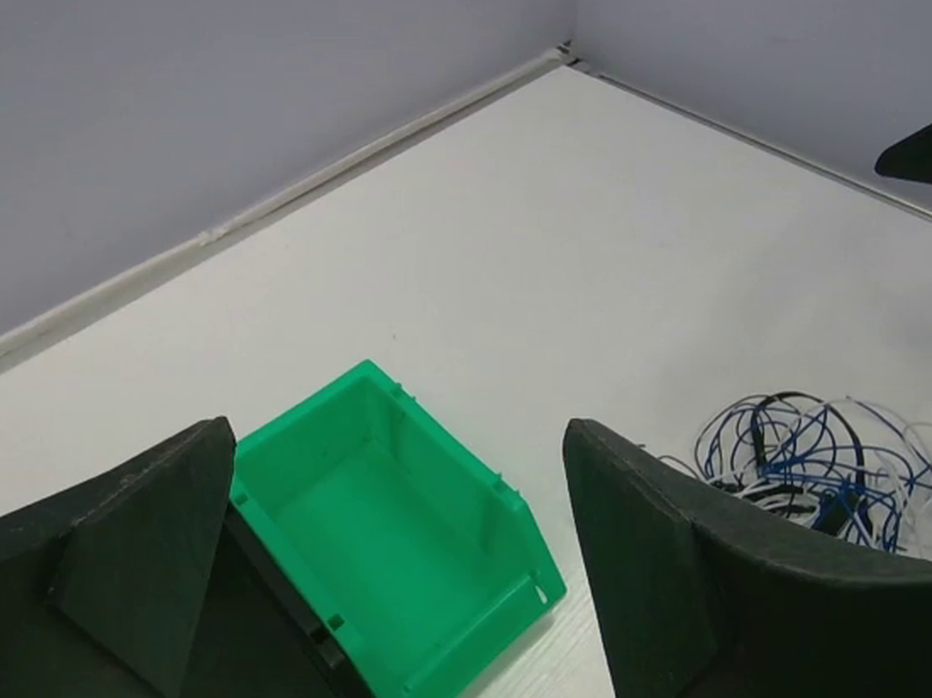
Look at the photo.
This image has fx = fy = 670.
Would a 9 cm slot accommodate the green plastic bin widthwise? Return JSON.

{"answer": false}

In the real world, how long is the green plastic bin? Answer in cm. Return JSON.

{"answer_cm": 18.1}

